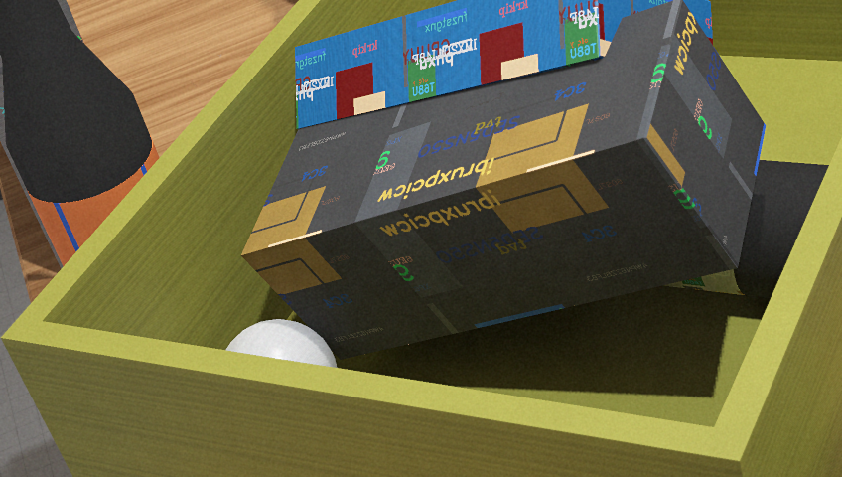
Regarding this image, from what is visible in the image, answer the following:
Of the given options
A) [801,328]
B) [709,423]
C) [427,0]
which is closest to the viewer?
[801,328]

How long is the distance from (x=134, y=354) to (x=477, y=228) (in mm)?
143

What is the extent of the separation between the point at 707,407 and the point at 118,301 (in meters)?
0.250

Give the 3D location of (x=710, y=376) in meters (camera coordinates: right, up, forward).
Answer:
(0.124, -0.059, 0.709)

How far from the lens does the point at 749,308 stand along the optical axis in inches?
28.98

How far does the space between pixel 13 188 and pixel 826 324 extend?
0.548 metres

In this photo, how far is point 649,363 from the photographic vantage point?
2.374ft

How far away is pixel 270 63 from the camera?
77.5cm

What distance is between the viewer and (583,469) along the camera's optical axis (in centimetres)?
54.5

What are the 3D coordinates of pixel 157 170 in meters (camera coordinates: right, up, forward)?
(-0.114, 0.030, 0.720)

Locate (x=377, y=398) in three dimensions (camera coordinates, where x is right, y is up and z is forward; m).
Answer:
(-0.015, -0.055, 0.570)

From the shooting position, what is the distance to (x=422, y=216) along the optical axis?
661 millimetres

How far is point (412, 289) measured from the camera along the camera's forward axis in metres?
0.698

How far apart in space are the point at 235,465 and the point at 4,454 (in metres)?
1.365

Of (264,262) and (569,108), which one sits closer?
(569,108)

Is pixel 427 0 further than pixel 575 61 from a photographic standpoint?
Yes

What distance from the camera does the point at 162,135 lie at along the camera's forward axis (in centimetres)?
97.9

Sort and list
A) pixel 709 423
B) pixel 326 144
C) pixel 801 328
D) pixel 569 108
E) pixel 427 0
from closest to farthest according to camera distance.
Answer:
1. pixel 801 328
2. pixel 569 108
3. pixel 709 423
4. pixel 326 144
5. pixel 427 0

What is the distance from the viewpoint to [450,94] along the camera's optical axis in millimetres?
701

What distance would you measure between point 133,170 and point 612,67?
223mm

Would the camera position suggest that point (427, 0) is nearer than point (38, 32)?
No

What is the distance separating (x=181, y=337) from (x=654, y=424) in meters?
0.274

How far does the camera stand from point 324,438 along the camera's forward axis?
598 millimetres
